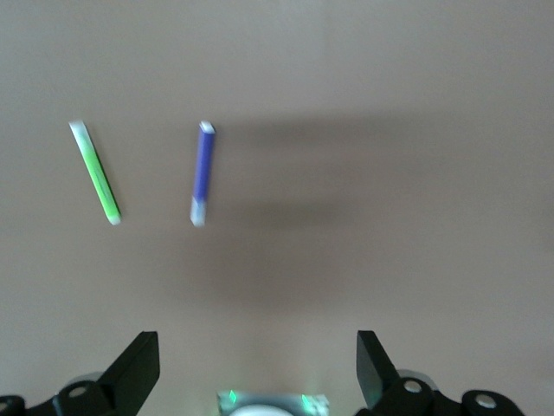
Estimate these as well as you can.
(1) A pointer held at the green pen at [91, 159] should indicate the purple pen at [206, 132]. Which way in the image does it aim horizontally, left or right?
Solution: Right
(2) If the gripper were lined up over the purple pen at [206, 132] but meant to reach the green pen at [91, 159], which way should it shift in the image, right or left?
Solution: Left
